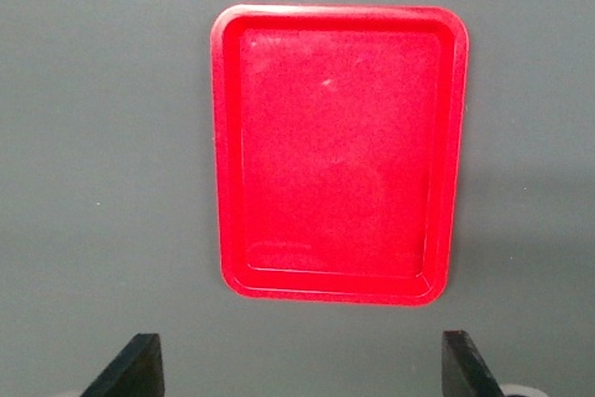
| sideways alignment to the red tray at pixel 339,97 | right 0.6 inches |
| vertical error from the gripper's centerline to the red tray at pixel 339,97, wrist view | up 4.9 inches |
